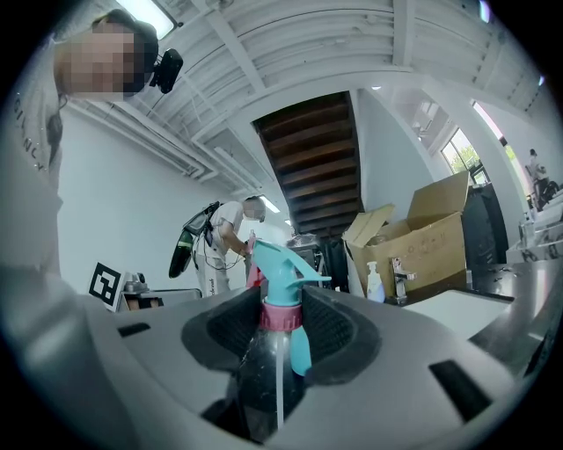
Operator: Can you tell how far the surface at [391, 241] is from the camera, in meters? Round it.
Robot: 0.46
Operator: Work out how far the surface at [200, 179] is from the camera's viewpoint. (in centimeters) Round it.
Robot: 202
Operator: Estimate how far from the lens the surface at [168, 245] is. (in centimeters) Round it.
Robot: 142
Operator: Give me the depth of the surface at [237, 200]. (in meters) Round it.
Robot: 3.09
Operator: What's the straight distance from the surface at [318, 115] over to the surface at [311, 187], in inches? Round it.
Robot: 41
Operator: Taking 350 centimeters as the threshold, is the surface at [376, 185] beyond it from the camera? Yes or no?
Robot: No.
